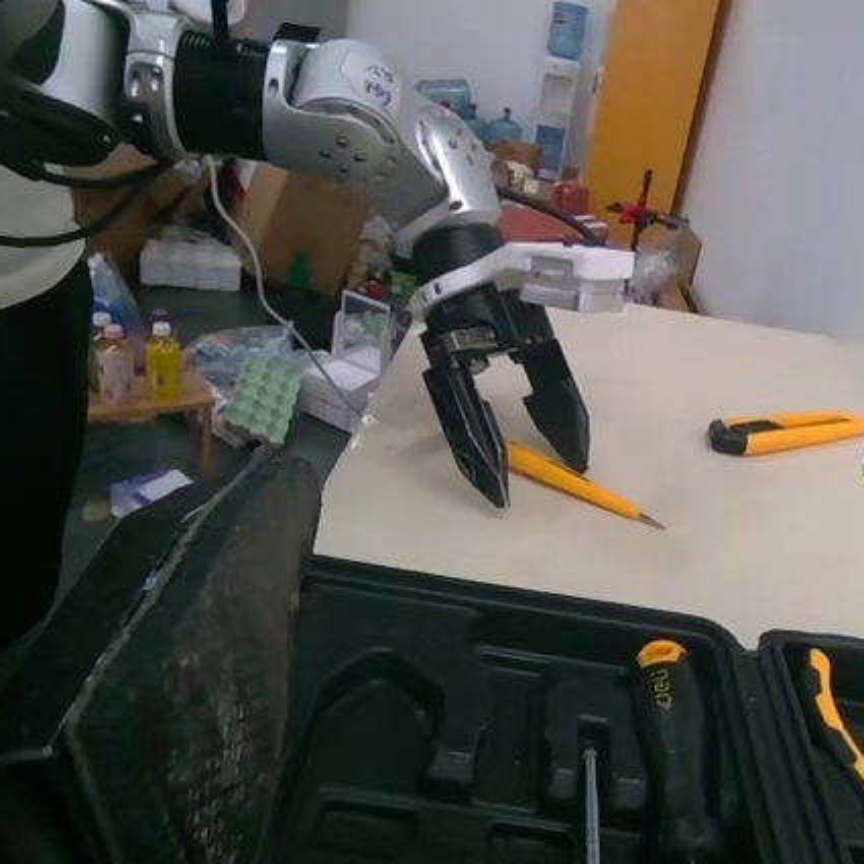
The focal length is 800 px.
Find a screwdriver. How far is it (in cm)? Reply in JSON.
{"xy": [669, 704], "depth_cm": 26.1}
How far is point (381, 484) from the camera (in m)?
0.40
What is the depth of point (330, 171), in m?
0.38
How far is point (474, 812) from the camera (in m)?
0.23
